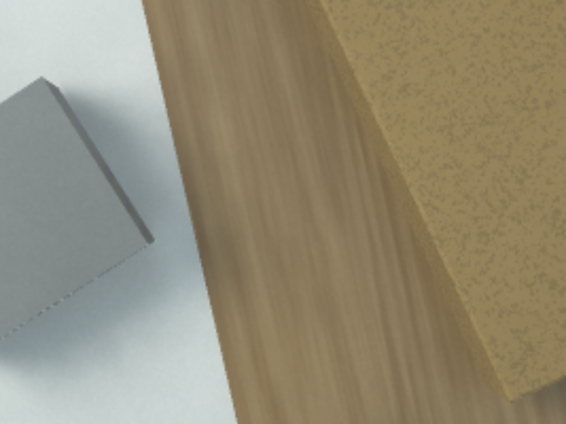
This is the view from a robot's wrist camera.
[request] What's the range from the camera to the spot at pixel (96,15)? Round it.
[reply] 10 inches
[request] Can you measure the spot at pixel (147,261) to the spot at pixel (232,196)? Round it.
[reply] 1 inch
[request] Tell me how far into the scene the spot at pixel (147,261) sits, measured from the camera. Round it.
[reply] 10 inches
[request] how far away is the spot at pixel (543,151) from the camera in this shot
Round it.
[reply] 10 inches
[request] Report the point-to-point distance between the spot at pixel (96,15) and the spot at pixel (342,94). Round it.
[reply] 2 inches
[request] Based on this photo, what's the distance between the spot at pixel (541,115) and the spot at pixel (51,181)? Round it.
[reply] 4 inches
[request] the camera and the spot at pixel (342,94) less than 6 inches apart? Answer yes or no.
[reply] no
